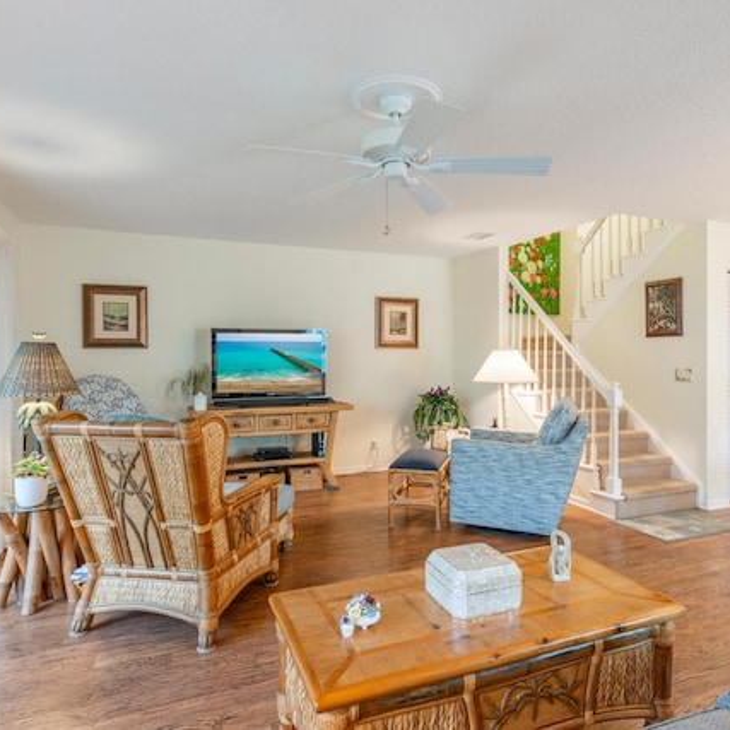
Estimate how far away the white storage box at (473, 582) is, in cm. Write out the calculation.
Endpoints: (424, 581), (522, 581)
Real span ≈ 31.5 cm
Span in the image = 522 − 424 = 98 px
Focal length ≈ 550 px
Distance from the camera = focal length × real span ÷ span in the image = 550 × 31.5 ÷ 98 = 176.8 cm
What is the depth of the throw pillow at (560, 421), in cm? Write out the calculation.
Endpoints: (571, 398), (541, 444)
Real span ≈ 37.7 cm
Span in the image = √((571 − 541)² + (444 − 398)²) = 55 px
Distance from the camera = focal length × real span ÷ span in the image = 550 × 37.7 ÷ 55 = 377.0 cm
